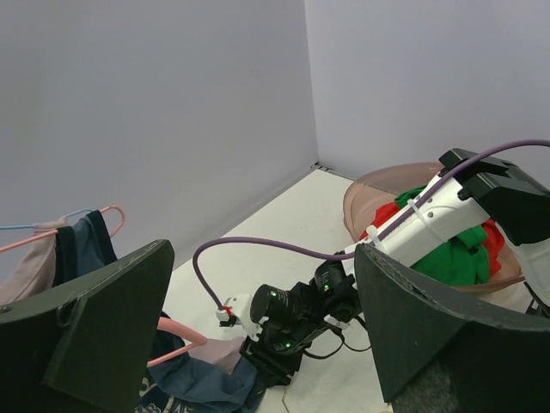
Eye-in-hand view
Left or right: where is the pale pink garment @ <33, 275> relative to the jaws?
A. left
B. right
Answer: A. left
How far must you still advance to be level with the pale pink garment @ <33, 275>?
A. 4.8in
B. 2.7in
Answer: A. 4.8in
